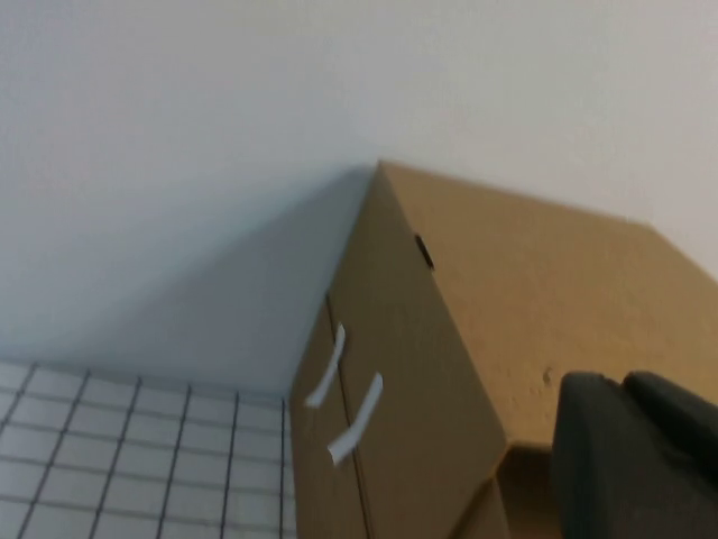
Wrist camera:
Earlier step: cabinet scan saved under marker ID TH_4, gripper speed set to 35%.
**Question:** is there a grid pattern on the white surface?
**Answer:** Yes, dark lines form a grid on it.

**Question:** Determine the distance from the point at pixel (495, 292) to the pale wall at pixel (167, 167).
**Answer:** approximately 0.285 m

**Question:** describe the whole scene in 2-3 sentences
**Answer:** A brown, boxy cabinet-like unit with two pale handles on its side sits against a plain bluish-grey wall. To the left is a white surface marked with a grid of dark lines. A dark, blurry object, probably part of the gripper, pokes in at the lower right.

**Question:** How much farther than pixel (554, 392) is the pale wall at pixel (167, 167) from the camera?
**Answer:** approximately 0.221 m

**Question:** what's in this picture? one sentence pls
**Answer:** A brown cabinet-like unit with two light handles stands against a pale wall beside a white tiled surface, with a dark object at the lower right edge.

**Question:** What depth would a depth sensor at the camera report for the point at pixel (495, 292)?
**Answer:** approximately 0.391 m

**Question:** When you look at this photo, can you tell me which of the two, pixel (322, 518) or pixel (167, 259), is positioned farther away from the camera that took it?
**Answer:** pixel (167, 259)

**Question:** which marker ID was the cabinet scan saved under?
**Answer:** Marker ID TH_4

